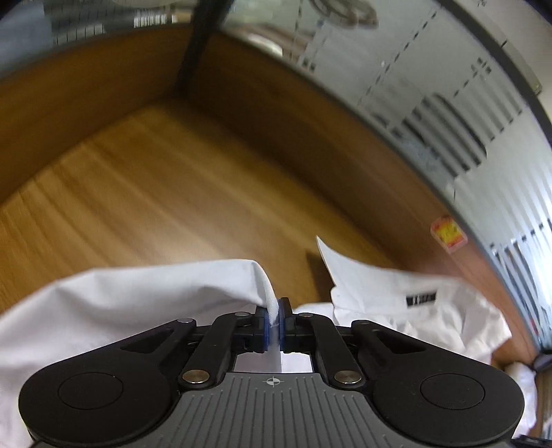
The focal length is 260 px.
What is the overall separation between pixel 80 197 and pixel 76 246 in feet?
0.171

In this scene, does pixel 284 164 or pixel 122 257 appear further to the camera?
pixel 284 164

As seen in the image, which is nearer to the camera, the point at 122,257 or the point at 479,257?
the point at 122,257

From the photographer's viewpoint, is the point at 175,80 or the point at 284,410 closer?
the point at 284,410

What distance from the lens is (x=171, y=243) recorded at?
8.63 inches

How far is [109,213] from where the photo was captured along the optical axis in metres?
0.201

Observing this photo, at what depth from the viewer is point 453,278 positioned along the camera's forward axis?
1.133 ft

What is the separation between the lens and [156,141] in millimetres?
270

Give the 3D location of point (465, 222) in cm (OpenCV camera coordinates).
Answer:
(26.7, -1.3, 29.5)

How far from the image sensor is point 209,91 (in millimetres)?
303

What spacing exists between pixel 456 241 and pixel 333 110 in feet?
0.829

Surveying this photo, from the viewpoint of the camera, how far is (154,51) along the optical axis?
0.706 feet

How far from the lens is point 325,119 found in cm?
28.5

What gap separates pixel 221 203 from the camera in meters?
0.270

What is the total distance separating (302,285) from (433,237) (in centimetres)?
21.4

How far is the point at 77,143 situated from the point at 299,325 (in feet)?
0.964

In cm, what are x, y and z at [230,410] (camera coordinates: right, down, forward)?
(-1.0, 3.7, 4.3)
